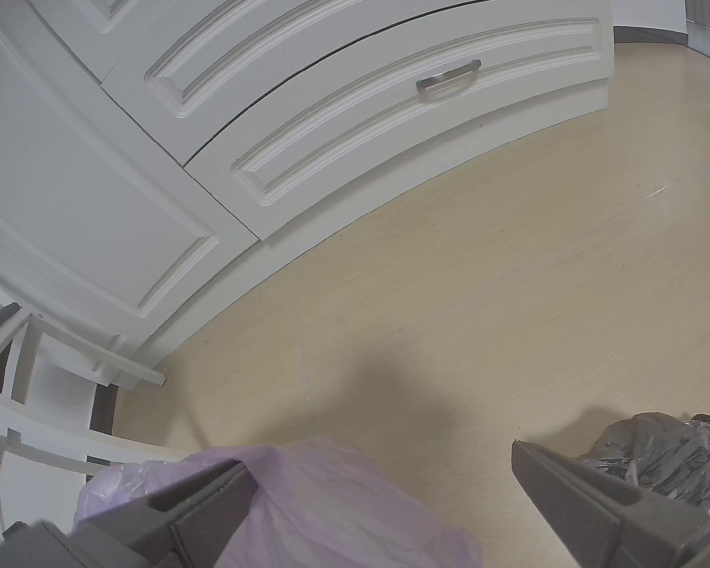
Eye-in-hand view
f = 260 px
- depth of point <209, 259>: 45.8 centimeters
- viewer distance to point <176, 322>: 55.1 centimeters
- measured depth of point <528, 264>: 27.6 centimeters
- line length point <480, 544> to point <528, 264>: 31.8 centimeters
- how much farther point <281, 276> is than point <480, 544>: 37.5 centimeters
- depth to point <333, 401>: 30.9 centimeters
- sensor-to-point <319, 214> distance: 46.3 centimeters
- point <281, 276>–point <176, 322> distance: 30.0 centimeters
